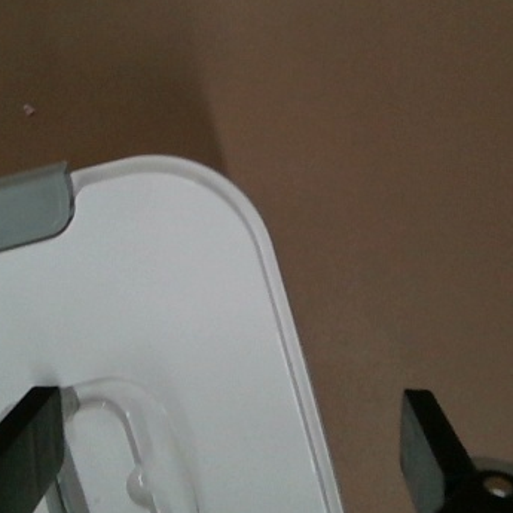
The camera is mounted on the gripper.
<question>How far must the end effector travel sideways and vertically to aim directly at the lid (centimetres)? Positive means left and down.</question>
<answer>[4.7, 0.0]</answer>
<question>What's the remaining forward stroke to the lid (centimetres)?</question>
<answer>12.0</answer>
